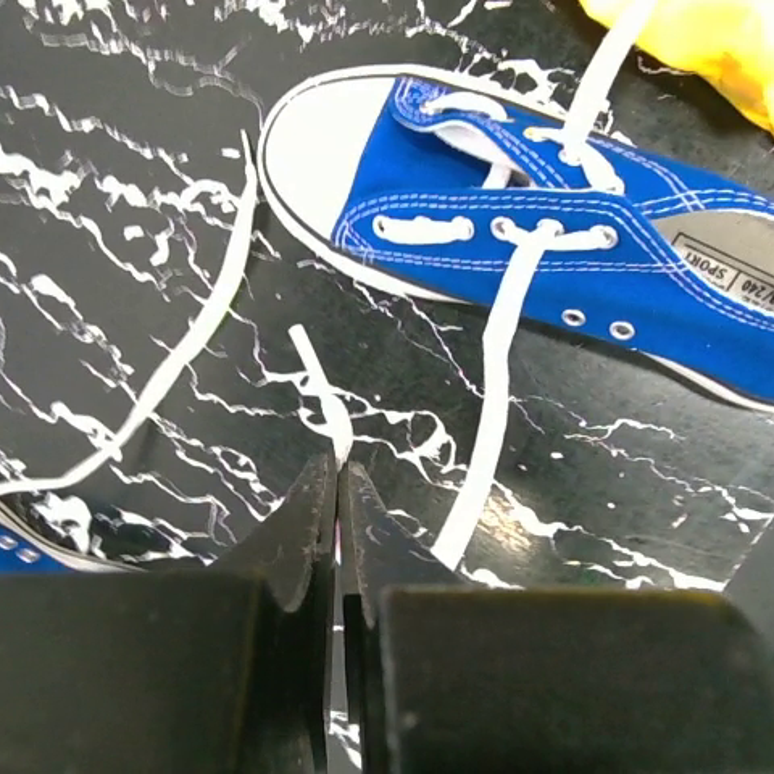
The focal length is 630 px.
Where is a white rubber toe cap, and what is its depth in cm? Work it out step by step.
Position in the image: (318, 129)
Edge pixels: (283, 218), (339, 80)
Size in the image = sqrt((339 - 283)**2 + (218 - 80)**2) = 149 px
Real size ~ 6.0 cm
Distance from the camera = focal length * real size / size in the image = 630 * 6.0 / 149 = 25.4 cm
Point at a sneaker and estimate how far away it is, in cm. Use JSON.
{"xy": [432, 184], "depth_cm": 23.7}
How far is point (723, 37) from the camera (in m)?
0.212
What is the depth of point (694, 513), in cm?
25.3
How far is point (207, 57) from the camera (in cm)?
31.9
